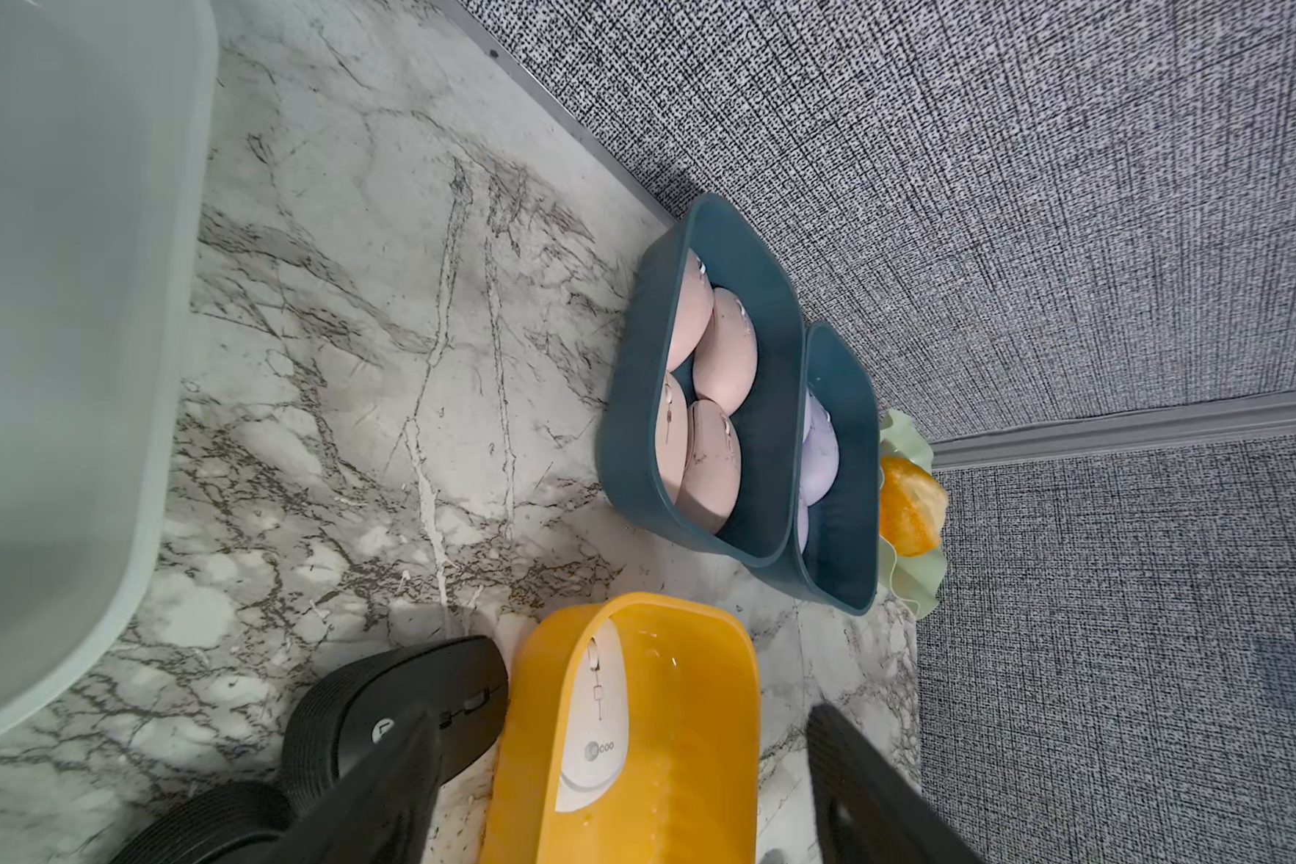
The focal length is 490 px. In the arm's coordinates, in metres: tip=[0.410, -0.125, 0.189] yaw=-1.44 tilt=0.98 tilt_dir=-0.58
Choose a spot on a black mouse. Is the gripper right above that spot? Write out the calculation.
Black mouse: pixel (448, 677)
Spot straight below the gripper: (338, 636)
Offset right in the image ≈ 0.040 m
Offset up in the image ≈ -0.018 m
Image right, in the arm's axes = (cos(yaw), sin(yaw)) = (cos(-1.44), sin(-1.44)) = (0.130, -0.991)
Image up, in the arm's axes = (-sin(yaw), cos(yaw)) = (0.991, 0.130)
Move = offset right · image right + offset up · image up = 0.040 · (0.130, -0.991) + (-0.018) · (0.991, 0.130) = (-0.013, -0.042) m
New position = tip + move = (0.410, -0.125) + (-0.013, -0.042) = (0.397, -0.167) m
Length of the move = √((-0.013)² + (-0.042)²) = 0.044 m
Lined up (within 0.02 m)? 0.044 ≥ 0.02, so no
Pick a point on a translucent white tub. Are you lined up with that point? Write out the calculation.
Translucent white tub: pixel (51, 99)
Spot straight below the gripper: (338, 636)
Offset right in the image ≈ -0.113 m
Offset up in the image ≈ 0.183 m
Image right, in the arm's axes = (cos(yaw), sin(yaw)) = (cos(-1.44), sin(-1.44)) = (0.130, -0.991)
Image up, in the arm's axes = (-sin(yaw), cos(yaw)) = (0.991, 0.130)
Move = offset right · image right + offset up · image up = -0.113 · (0.130, -0.991) + 0.183 · (0.991, 0.130) = (0.167, 0.136) m
New position = tip + move = (0.410, -0.125) + (0.167, 0.136) = (0.577, 0.011) m
Length of the move = √(0.167² + 0.136²) = 0.215 m
Lined up (within 0.02 m)? 0.215 ≥ 0.02, so no
